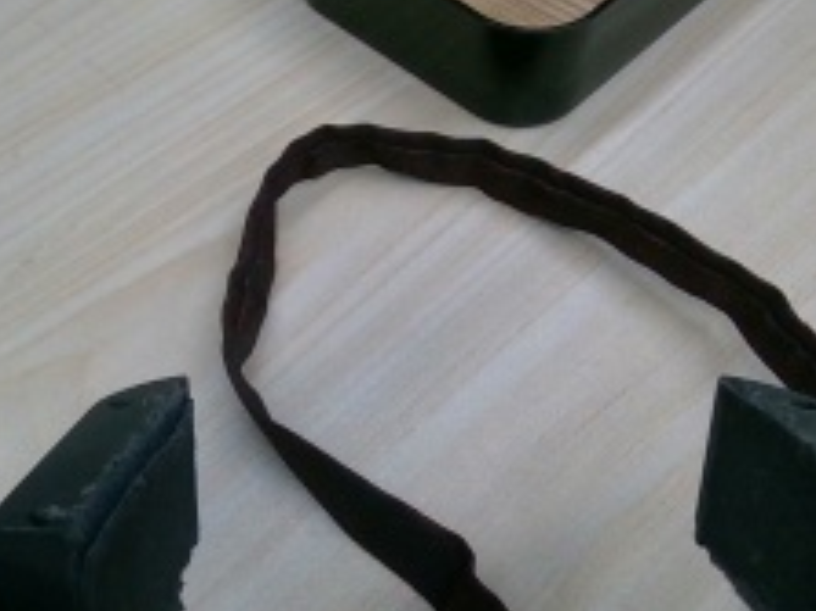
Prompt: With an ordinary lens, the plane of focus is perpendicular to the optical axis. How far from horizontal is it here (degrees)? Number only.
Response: 33

